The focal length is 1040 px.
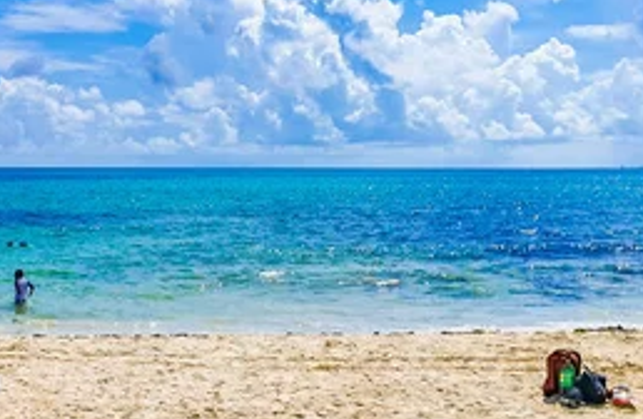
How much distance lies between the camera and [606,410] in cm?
1452

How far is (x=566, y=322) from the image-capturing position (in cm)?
2649

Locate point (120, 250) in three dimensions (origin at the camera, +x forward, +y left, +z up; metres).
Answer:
(47.92, 9.30, -1.91)

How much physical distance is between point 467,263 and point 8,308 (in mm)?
21160

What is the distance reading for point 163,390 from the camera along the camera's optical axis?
1565 cm

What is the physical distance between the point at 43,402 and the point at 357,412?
4.37m

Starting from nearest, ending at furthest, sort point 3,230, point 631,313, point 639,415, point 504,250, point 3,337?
point 639,415, point 3,337, point 631,313, point 504,250, point 3,230

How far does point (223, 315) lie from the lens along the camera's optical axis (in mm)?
27405

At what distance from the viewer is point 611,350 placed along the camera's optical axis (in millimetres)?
19817

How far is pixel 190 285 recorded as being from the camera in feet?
112

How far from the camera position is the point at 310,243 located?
53.5 metres

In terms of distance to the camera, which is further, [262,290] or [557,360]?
[262,290]

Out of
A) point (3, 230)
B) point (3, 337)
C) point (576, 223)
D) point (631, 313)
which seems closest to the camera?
point (3, 337)

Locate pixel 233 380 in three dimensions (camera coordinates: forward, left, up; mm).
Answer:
(16476, 1397, -2639)

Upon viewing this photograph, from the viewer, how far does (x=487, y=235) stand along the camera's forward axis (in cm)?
6093

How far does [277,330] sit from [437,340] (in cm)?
515

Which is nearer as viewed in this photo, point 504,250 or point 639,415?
point 639,415

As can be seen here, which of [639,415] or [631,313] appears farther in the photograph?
[631,313]

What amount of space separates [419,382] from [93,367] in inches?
210

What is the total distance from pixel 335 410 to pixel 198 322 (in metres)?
12.1

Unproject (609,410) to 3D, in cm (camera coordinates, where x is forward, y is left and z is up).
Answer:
(1451, -376, -261)

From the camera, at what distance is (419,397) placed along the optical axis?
15293 millimetres

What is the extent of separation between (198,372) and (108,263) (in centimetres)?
2537
